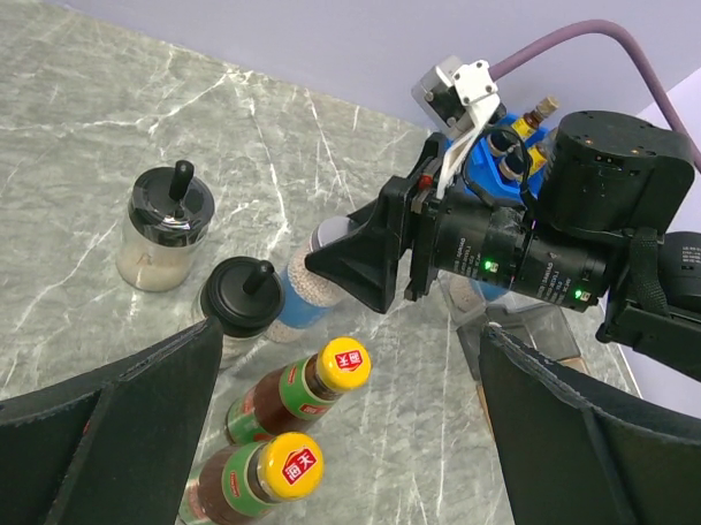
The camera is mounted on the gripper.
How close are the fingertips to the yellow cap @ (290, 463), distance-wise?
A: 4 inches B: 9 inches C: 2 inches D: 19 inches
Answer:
A
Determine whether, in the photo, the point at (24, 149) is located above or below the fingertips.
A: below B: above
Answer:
B
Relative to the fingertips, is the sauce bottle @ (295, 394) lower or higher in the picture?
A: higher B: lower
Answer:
B
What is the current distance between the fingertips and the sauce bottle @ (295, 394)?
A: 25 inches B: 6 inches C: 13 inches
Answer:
B
